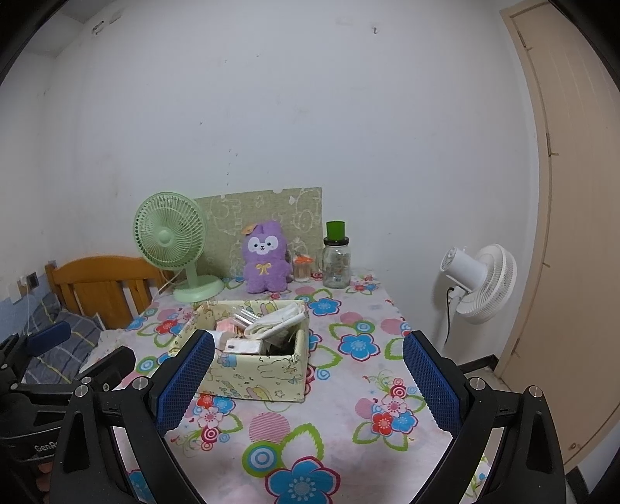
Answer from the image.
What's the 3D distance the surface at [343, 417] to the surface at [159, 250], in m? 0.566m
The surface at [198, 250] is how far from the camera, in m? 0.588m
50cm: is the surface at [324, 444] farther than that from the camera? no
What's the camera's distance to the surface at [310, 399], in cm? 32.2cm
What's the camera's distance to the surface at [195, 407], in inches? 11.7in
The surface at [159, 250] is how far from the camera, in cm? 53.8cm
